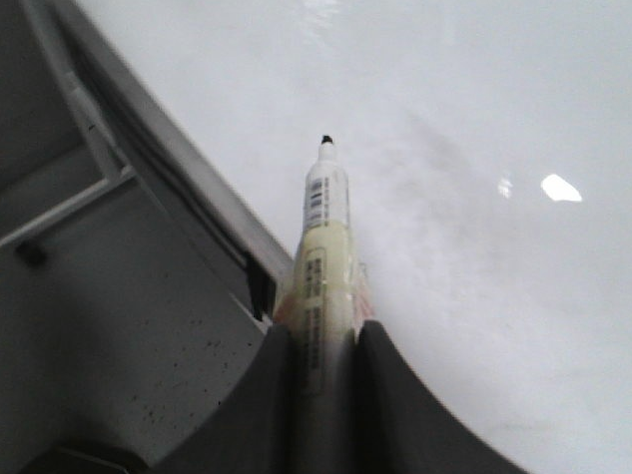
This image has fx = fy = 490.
[request] Estimate how far from the lens the surface at (24,160) is. Roughly is fine. Tell me briefly.
[reply] About 124 centimeters.
[request] Can you tell if the surface at (344,184) is closer to the camera than the surface at (397,49)?
[reply] Yes.
[request] Camera distance of the surface at (176,125)? Roughly is fine. Tell me briefly.
[reply] Approximately 35 centimeters.
[request] So how far is the surface at (20,163) from the surface at (75,391)? Roughly is fine. Tell me briefly.
[reply] 59 centimeters
[request] Work out whether the surface at (20,163) or the surface at (125,98) is the more distant one. Tell me briefly.
[reply] The surface at (20,163).
[request] How much distance separates the camera from the surface at (75,391)? Roughly is fine. Tell me briefly.
[reply] The camera is 108 centimeters from the surface at (75,391).
